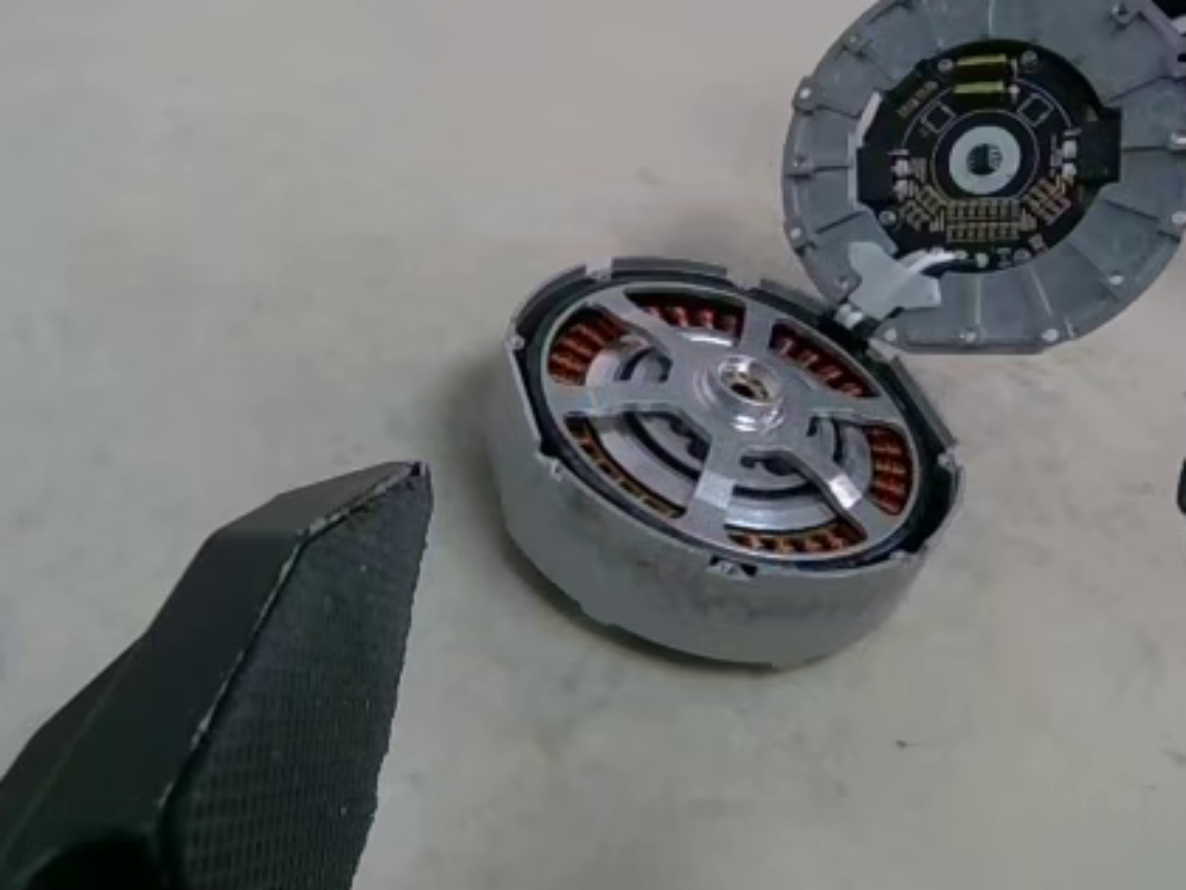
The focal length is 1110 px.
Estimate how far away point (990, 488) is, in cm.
27.8
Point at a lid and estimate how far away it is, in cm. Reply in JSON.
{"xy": [998, 139], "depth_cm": 24.1}
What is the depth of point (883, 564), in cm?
20.4
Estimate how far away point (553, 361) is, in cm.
22.0
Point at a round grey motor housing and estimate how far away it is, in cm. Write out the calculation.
Position in the image: (728, 477)
Endpoints: (491, 397), (936, 532)
Size in pixels = √((936 − 491)² + (532 − 397)²) = 465 px
Actual size ≈ 9.1 cm
Distance from the camera = focal length × actual size ÷ size in pixels = 1110 × 9.1 ÷ 465 = 21.7 cm
